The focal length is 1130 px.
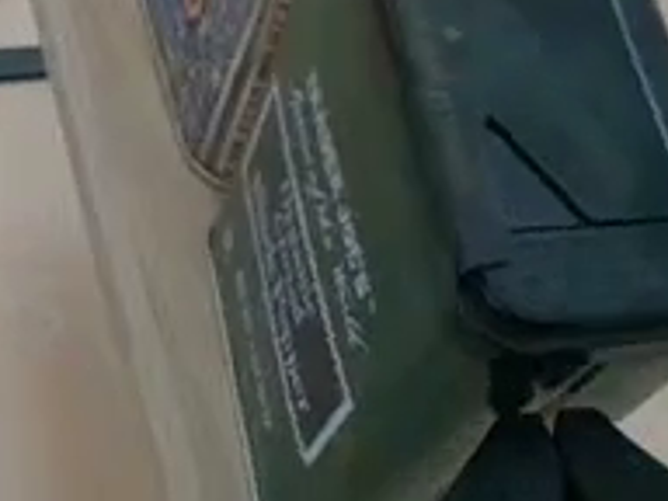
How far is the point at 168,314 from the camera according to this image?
176 millimetres

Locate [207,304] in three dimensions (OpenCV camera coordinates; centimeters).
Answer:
(-1.9, 0.8, 17.8)

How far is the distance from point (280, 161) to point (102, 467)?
0.624ft

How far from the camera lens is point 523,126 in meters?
0.106

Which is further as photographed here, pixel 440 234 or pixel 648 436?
pixel 648 436

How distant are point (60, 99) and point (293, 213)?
6.9 centimetres

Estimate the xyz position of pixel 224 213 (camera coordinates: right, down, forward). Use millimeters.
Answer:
(-16, -5, 171)

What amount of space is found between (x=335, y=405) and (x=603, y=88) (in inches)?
1.95

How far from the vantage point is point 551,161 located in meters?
0.105

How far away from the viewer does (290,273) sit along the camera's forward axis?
144mm

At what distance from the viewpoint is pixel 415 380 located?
0.115 metres

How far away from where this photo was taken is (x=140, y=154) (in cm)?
18.8

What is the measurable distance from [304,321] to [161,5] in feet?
0.239

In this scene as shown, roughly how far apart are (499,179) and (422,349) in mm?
19

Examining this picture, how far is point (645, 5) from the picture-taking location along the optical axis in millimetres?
116

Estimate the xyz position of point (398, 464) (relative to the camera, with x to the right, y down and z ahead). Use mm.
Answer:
(8, 24, 127)

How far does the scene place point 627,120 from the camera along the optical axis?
108 mm

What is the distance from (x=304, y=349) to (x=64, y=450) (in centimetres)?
18.8

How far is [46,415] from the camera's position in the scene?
316 millimetres
